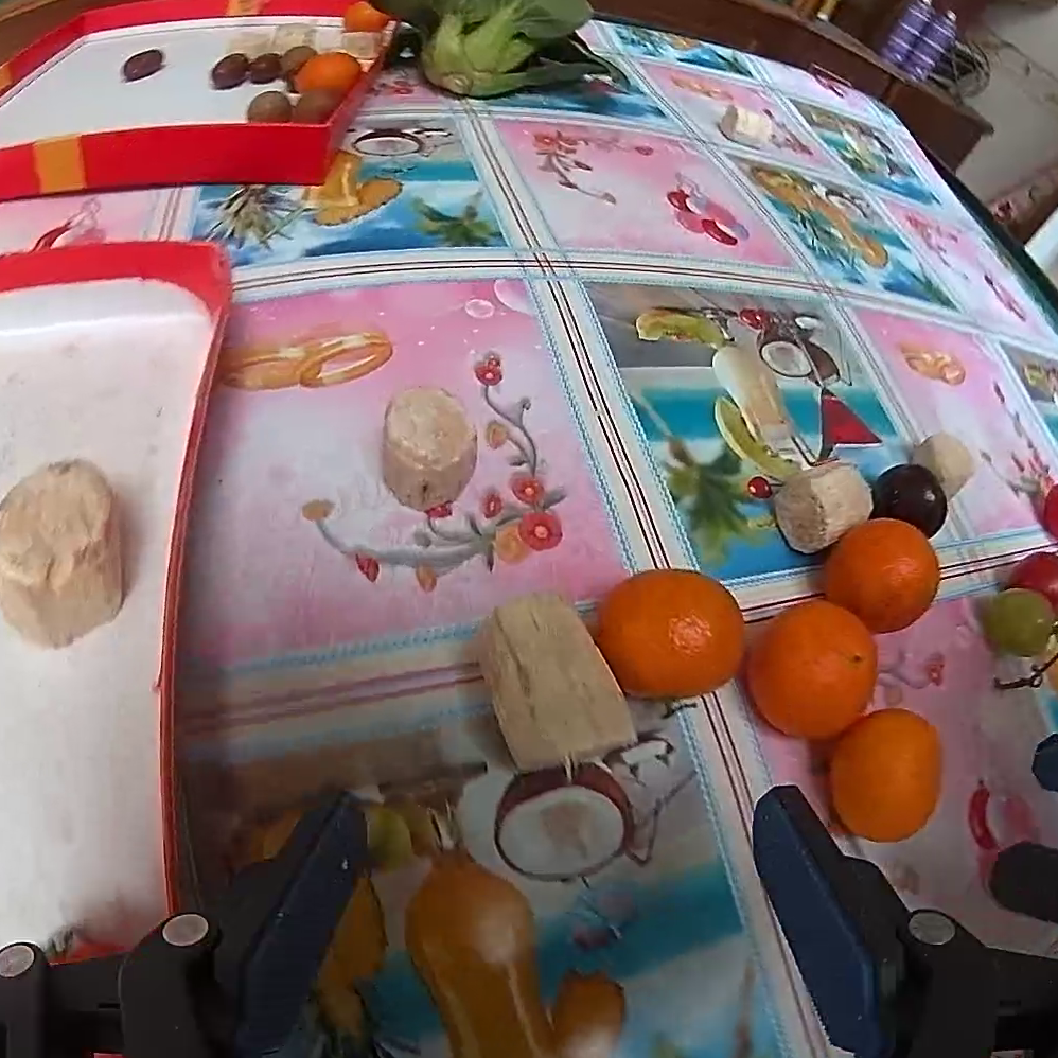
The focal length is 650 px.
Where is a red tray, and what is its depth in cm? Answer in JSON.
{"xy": [263, 155], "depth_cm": 19.6}
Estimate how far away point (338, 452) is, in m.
0.171
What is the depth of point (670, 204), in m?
0.267
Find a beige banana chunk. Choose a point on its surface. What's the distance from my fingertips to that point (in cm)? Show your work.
Where the fingertips would meet: at (557, 793), depth ~ 13.1 cm
Beige banana chunk: at (558, 700), depth ~ 13.1 cm
Ahead = object depth - fingertip depth = 13.1 - 13.1 = 0.0 cm
Right of the fingertips ~ 0.0 cm
Down from the fingertips ~ -1.9 cm
Distance = sqrt(ahead**2 + right**2 + down**2) = sqrt(0.0**2 + 0.0**2 + (-1.9)**2) = 1.9 cm
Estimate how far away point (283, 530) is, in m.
0.158
